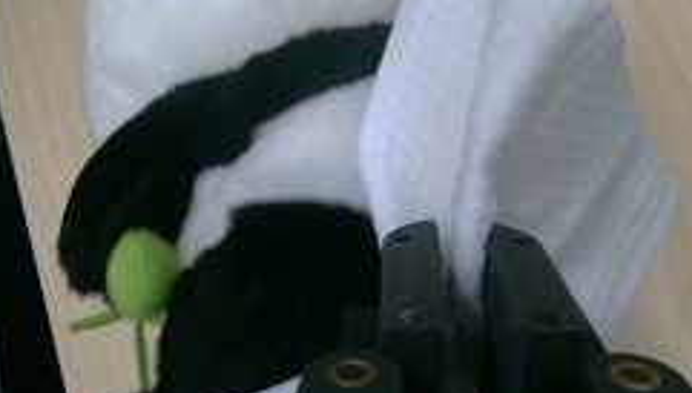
depth order pixel (202, 245) vs the wipe located at (518, 98) - farther: Pixel (202, 245).
camera proximity pixel (262, 371) vs pixel (518, 242): Pixel (518, 242).
pixel (127, 147) depth (from camera): 6.0 inches.
closer: pixel (420, 342) or pixel (495, 35): Pixel (420, 342).
pixel (391, 185) distance from viewpoint: 4.7 inches.
line length the wipe located at (518, 98) to pixel (262, 371): 3.1 inches.
